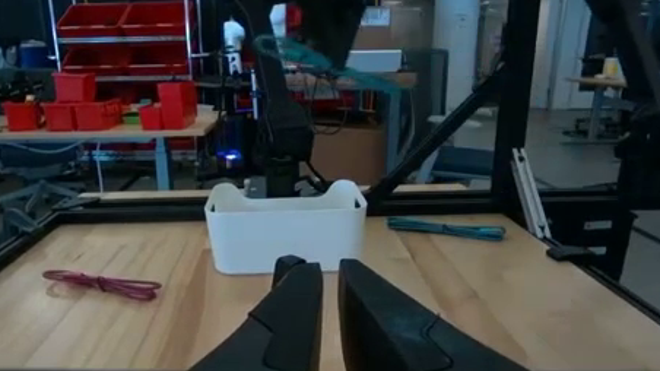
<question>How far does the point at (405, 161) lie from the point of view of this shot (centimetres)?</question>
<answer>Its depth is about 77 centimetres.</answer>
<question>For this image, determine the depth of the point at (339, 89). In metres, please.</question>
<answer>Approximately 2.56 metres.</answer>
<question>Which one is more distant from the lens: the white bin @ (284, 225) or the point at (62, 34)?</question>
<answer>Farther: the point at (62, 34)</answer>
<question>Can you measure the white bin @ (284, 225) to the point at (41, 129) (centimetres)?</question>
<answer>Estimated: 234 centimetres.</answer>
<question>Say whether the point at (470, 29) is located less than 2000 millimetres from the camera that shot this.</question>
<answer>Nope.</answer>
